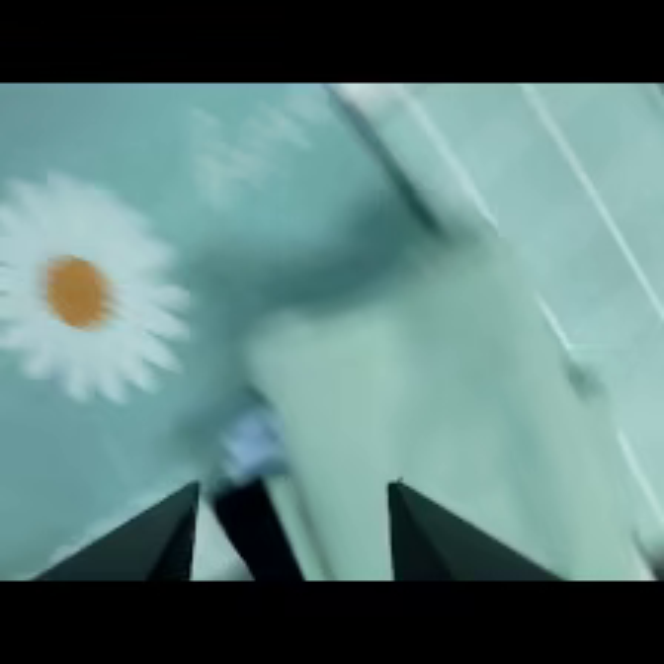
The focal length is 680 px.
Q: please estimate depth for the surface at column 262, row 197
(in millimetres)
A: About 373 millimetres.
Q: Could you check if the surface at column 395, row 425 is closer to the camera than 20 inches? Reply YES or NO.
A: YES.
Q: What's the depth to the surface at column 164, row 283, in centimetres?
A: About 38.8 centimetres.
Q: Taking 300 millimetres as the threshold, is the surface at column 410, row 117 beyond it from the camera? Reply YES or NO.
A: YES.
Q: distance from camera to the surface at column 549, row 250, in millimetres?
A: About 387 millimetres.
